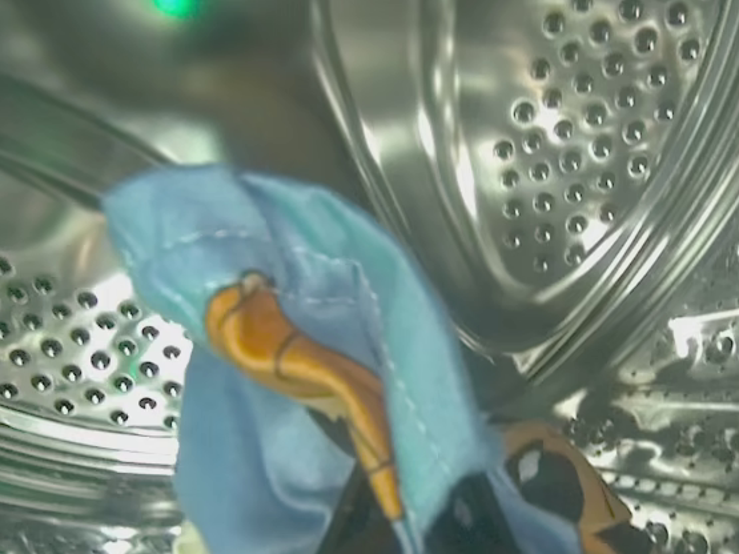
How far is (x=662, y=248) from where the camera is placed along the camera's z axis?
29.2 centimetres

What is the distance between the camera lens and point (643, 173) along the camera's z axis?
28.6cm

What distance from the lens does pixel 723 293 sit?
10.63 inches

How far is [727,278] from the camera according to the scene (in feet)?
0.886

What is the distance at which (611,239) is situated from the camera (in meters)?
0.300

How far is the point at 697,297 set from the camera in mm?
282

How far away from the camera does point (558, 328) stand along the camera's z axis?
0.315 m

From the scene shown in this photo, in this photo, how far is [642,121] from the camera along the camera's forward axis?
0.908 ft
